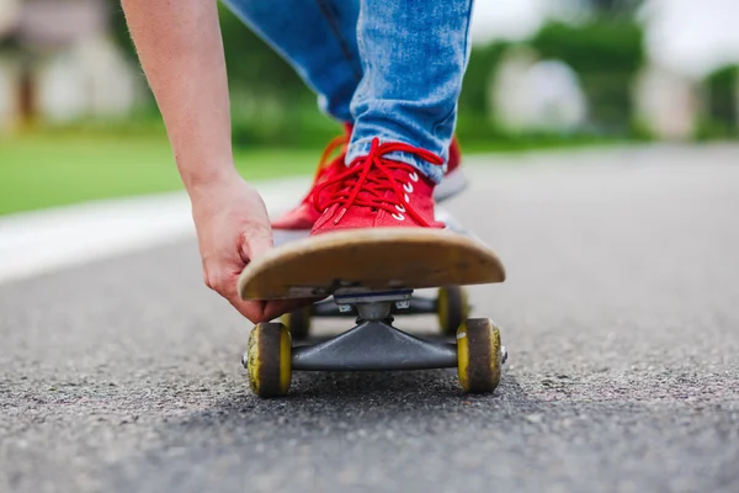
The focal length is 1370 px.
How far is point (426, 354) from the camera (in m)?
1.107
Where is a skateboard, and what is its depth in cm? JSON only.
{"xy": [373, 303], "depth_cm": 111.4}
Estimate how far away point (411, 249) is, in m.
1.009
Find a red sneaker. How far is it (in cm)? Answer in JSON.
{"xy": [334, 167], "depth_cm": 122.2}
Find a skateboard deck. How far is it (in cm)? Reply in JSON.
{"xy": [371, 263], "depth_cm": 101.8}
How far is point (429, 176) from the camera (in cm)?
119.0
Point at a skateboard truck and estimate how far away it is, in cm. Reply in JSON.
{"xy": [376, 348], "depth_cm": 111.5}
